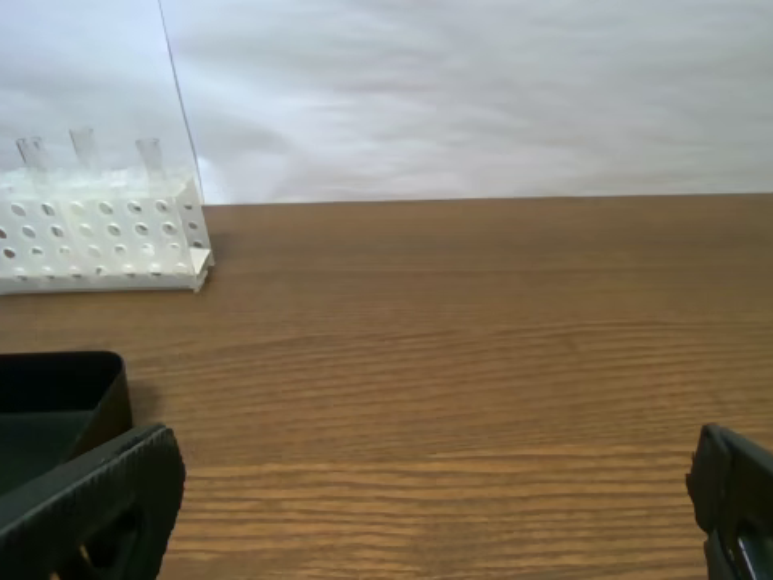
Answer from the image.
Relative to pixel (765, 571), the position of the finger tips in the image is higher.
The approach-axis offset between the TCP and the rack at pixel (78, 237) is 29 cm.
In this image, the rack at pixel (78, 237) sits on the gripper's left.
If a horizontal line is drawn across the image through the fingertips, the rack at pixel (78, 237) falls above it.
